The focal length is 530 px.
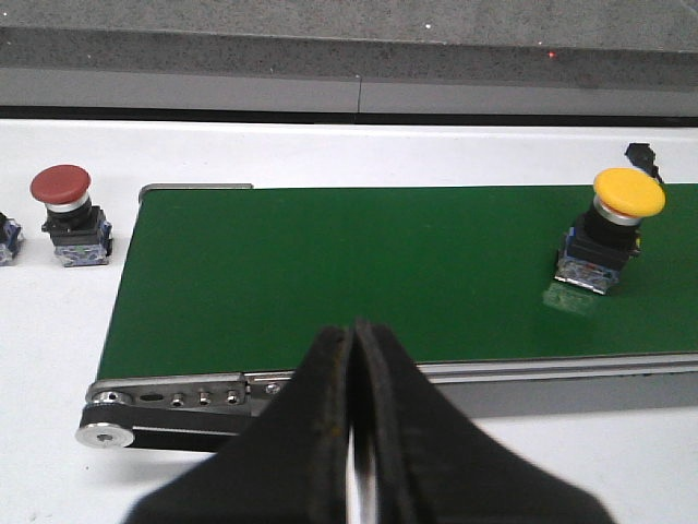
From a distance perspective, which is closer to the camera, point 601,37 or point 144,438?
point 144,438

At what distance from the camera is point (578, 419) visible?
358mm

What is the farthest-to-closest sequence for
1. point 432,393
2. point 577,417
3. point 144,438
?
point 577,417, point 144,438, point 432,393

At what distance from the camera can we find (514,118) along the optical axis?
1.939ft

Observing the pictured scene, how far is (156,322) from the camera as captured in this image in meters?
0.31

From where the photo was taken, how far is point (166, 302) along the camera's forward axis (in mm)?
319

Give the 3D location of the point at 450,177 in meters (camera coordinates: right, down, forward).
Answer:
(0.099, -0.059, 0.524)

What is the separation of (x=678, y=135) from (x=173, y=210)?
54.6 centimetres

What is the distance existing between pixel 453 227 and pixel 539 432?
0.14 m

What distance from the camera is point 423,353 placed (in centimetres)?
30.6

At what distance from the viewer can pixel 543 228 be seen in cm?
38.4

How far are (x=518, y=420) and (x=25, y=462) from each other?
0.996 ft

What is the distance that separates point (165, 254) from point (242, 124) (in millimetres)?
249

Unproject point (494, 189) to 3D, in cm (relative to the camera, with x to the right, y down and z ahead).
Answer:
(11.0, -3.7, 40.8)

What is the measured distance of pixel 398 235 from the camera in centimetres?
37.0

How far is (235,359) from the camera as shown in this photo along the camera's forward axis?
295 millimetres

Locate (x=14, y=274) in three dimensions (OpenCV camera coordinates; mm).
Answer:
(-254, 28, 409)

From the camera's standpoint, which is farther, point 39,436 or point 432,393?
point 39,436

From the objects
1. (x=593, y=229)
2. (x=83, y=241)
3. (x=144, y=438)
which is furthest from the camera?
(x=83, y=241)

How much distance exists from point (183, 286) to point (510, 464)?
28.8 centimetres

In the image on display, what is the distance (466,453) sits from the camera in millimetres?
68

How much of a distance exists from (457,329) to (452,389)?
0.227 feet

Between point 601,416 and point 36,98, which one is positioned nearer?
point 601,416
